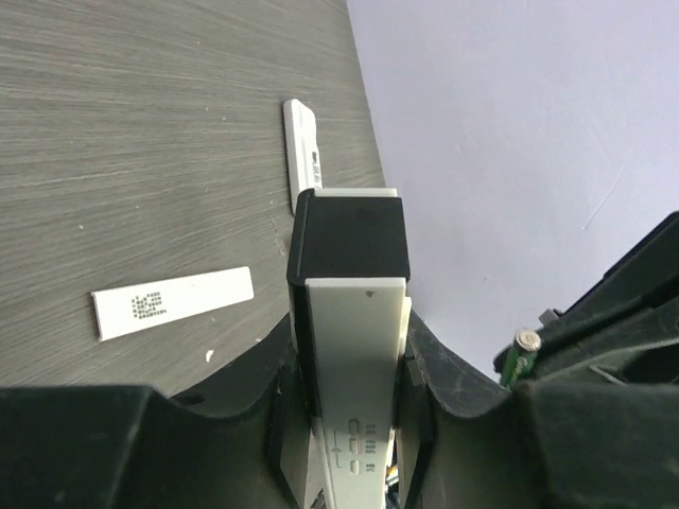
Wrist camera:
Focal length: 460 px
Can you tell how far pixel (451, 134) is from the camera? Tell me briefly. Measured from the camera, pixel (451, 134) is 29.9 in away.
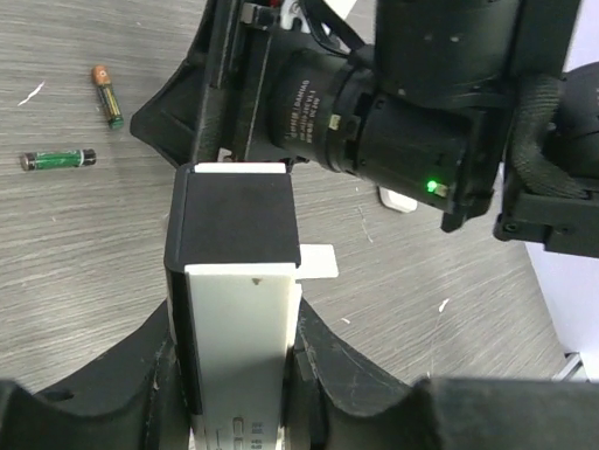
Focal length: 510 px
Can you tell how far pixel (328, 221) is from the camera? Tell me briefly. Measured from the camera, pixel (328, 221) is 18.2 in away.
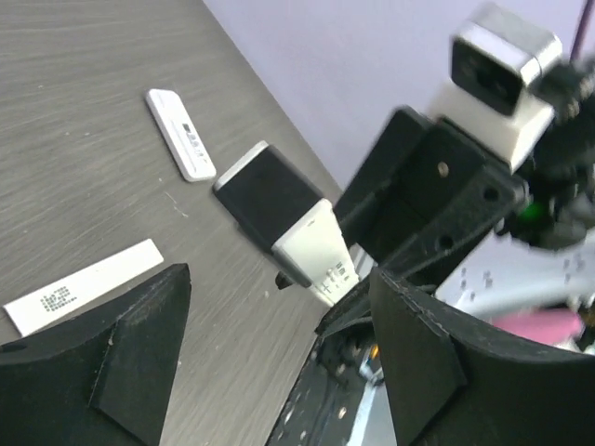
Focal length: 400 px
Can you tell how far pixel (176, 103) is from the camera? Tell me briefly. Measured from the camera, pixel (176, 103) is 20.6 in away.
